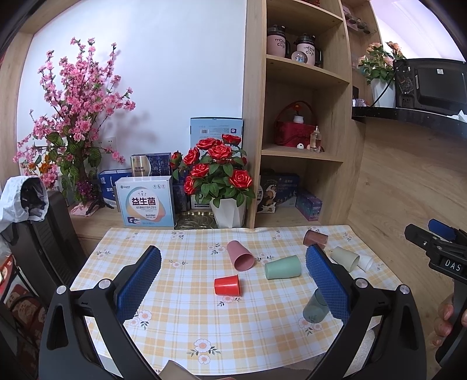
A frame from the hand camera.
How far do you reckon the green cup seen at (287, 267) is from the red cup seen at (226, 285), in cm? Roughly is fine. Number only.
20
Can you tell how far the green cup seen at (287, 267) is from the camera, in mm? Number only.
499
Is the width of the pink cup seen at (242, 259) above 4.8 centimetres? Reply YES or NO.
YES.
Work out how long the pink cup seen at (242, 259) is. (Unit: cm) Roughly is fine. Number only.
11
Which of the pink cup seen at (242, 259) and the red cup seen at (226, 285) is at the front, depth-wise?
red cup
